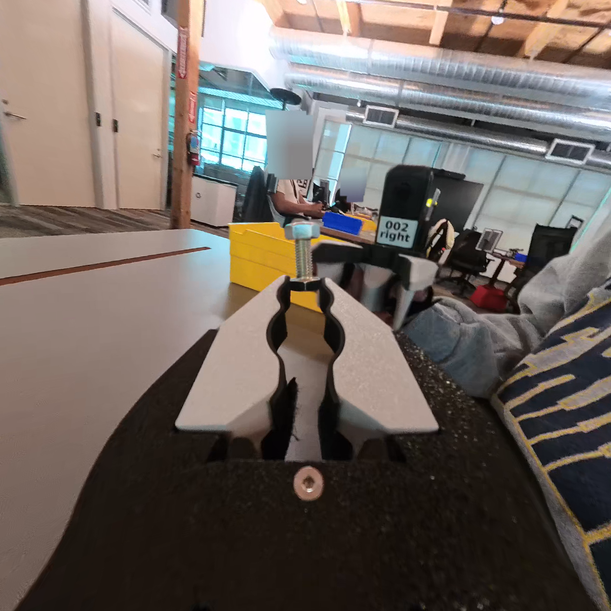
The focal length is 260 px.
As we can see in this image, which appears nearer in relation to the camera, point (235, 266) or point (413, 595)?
point (413, 595)

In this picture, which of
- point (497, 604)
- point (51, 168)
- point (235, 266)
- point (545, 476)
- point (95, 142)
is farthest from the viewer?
point (95, 142)

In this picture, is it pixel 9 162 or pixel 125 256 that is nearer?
pixel 125 256

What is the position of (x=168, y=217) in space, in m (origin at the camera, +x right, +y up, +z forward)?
(-2.277, 1.460, 4.270)

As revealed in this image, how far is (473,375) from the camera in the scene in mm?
304

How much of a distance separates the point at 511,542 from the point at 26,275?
1.609 feet

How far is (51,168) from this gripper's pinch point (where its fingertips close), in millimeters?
4551

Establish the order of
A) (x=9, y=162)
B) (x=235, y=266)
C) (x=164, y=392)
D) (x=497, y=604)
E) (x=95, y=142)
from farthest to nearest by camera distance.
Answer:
(x=95, y=142) > (x=9, y=162) > (x=235, y=266) > (x=164, y=392) > (x=497, y=604)

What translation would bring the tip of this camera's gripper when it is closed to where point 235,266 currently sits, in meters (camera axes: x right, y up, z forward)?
(-0.123, 0.053, 0.300)

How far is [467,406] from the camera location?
68 millimetres

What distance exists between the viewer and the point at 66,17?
9.213 ft

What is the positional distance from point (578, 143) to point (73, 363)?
7378 mm

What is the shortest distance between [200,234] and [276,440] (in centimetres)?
72.9

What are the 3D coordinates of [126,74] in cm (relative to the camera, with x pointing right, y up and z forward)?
(-243.7, 314.8, 349.0)

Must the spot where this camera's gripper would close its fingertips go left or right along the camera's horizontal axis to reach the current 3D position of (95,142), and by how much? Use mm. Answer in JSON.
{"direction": "left", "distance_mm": 2789}

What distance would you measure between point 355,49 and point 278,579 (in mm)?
5298

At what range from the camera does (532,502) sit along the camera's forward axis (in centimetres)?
5.1

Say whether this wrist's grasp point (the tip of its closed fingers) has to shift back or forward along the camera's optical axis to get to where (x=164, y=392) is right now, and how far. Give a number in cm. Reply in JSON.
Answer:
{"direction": "back", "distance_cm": 8.1}

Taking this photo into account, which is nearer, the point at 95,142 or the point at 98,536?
the point at 98,536

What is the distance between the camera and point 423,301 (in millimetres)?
242

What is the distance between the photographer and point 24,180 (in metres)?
2.89

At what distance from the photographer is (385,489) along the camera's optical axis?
4.9 centimetres

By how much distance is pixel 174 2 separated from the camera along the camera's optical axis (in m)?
3.58

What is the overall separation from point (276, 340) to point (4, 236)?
3.13 metres

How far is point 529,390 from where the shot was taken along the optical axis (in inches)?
9.53

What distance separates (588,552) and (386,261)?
8.85 inches

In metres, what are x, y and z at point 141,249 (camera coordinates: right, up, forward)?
(-0.334, 0.115, 0.523)
